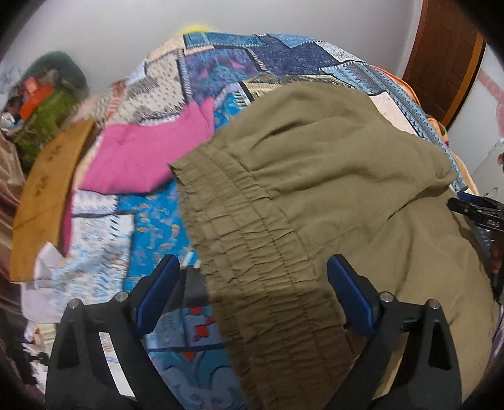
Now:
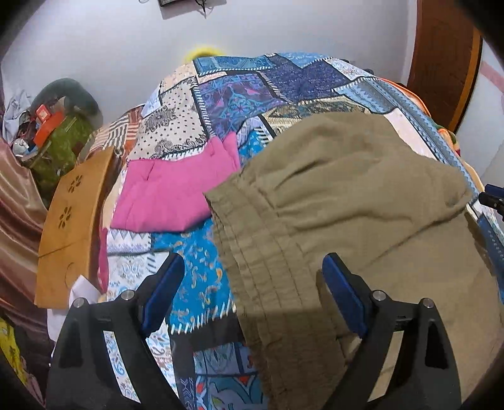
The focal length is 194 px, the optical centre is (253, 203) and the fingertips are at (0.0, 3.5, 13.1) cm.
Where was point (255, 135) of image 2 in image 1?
[232, 98]
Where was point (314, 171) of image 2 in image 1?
[293, 132]
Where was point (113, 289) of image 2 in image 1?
[73, 252]
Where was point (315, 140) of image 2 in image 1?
[293, 101]
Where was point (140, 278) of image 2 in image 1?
[103, 241]
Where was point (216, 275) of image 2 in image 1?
[171, 231]
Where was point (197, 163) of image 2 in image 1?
[171, 127]
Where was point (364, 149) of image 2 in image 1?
[347, 114]
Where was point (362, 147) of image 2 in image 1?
[344, 113]
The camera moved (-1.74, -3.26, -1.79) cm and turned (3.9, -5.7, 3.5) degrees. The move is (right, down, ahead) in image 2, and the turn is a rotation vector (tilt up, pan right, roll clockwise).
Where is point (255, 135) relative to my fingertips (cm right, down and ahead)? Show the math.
Same point in image 1: (232, 98)
Lens distortion: too large to triangulate
Depth by eye ~ 29.9 cm
Right of the camera ~ 0.4 cm
Down from the camera ~ -10.9 cm
From the fingertips = (right, down, depth) - fingertips = (0.4, -10.9, 29.9) - (0.0, 3.5, 13.1) = (0.4, -14.4, 16.8) cm
Would the fingertips close on that exact spot? no
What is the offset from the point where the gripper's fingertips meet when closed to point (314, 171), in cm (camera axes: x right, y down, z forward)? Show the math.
Same point in image 1: (293, 132)
Lens distortion: too large to triangulate
Depth by eye ~ 19.4 cm
Right of the camera ~ 6.4 cm
Down from the camera ~ -3.3 cm
From the fingertips = (right, down, depth) - fingertips = (6.4, -3.3, 19.4) - (0.0, 3.5, 13.1) = (6.4, -6.8, 6.3) cm
Would the fingertips close on that exact spot? no
